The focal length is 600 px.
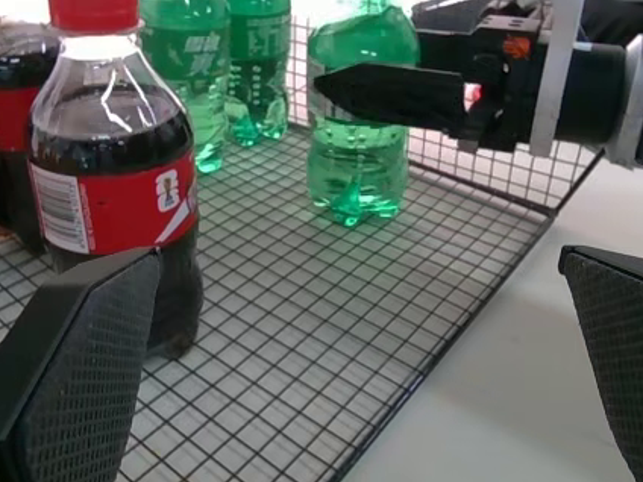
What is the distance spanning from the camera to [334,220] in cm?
36.7

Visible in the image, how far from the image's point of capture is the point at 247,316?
11.47 inches

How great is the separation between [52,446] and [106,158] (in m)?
0.154

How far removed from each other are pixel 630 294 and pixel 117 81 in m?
0.177

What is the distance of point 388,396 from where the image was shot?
0.256m

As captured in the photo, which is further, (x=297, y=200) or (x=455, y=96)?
(x=297, y=200)

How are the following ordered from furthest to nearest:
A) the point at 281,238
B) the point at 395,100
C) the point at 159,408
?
the point at 281,238 > the point at 395,100 > the point at 159,408

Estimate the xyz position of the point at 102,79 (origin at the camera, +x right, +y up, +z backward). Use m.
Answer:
(-0.076, 0.056, -0.202)

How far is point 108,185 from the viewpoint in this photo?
206 millimetres

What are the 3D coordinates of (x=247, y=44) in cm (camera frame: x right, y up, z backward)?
(-5.0, 13.3, -39.7)

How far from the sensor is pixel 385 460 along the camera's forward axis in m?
0.231

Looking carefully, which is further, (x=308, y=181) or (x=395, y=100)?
(x=308, y=181)

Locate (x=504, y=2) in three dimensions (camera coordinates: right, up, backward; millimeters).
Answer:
(88, 115, -284)

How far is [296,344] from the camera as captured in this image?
0.278 meters

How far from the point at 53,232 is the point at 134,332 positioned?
147mm

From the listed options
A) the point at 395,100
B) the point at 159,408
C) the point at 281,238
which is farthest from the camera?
the point at 281,238

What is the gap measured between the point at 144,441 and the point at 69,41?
5.86 inches

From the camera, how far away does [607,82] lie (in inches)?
9.97

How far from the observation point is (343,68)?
0.296m

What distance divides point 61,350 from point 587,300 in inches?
3.04

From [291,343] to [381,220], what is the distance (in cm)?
12.0

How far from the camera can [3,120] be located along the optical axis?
263 mm

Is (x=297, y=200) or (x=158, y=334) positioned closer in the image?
(x=158, y=334)
